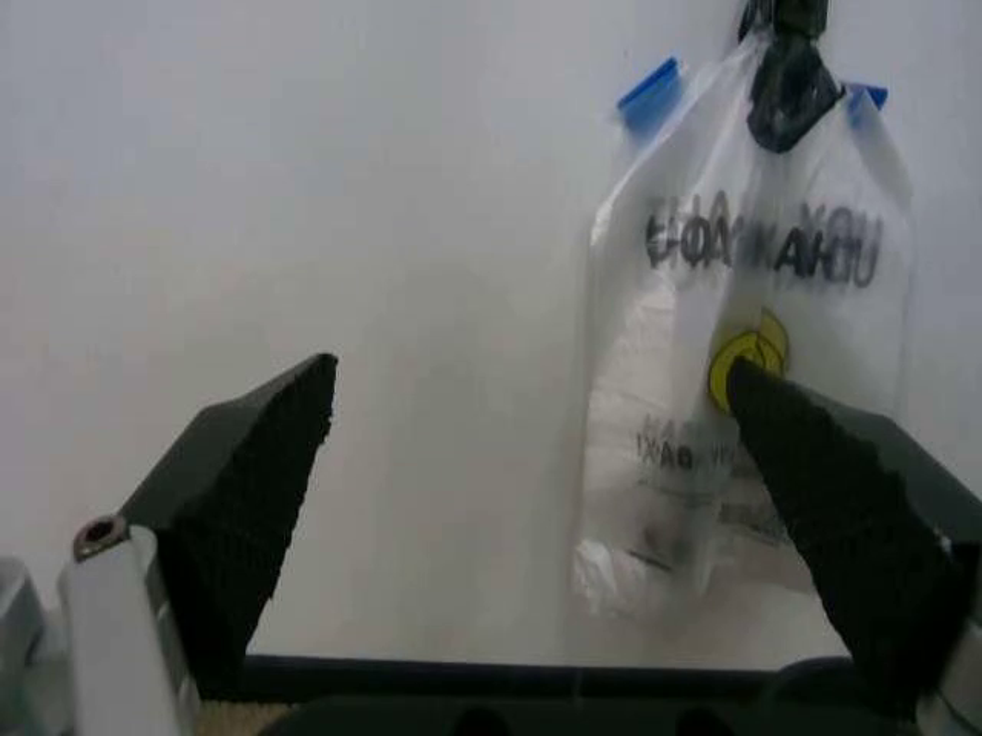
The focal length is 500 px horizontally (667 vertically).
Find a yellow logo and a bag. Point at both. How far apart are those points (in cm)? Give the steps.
Yellow logo: at (761, 345), depth ≈ 45.1 cm
Bag: at (734, 249), depth ≈ 41.0 cm
Offset across the image ≈ 7.4 cm
Depth offset = 45.1 - 41.0 = 4.1 cm
Total distance = √(offset across the image² + depth offset²) = √(7.4² + 4.1²) = 8.5 cm
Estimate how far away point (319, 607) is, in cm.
55.7
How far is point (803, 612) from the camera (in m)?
0.573
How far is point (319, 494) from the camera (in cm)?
52.0
